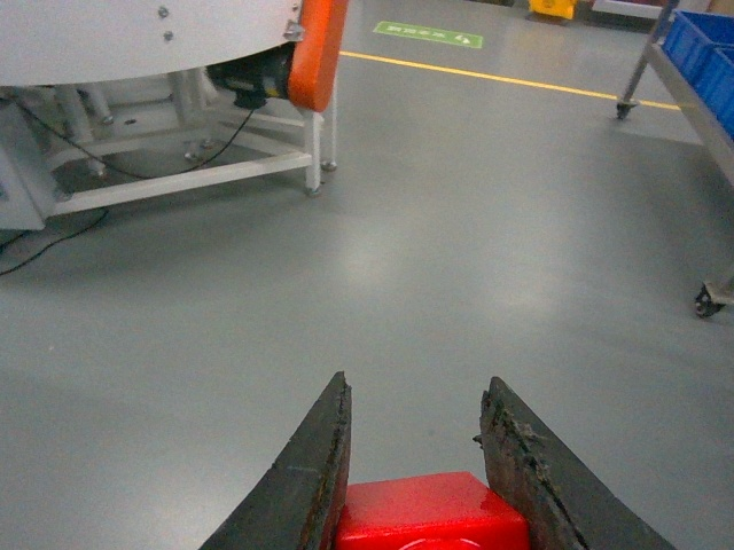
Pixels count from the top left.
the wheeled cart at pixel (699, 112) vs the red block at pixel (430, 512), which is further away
the wheeled cart

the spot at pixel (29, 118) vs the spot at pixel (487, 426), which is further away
the spot at pixel (29, 118)

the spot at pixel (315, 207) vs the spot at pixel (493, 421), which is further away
the spot at pixel (315, 207)

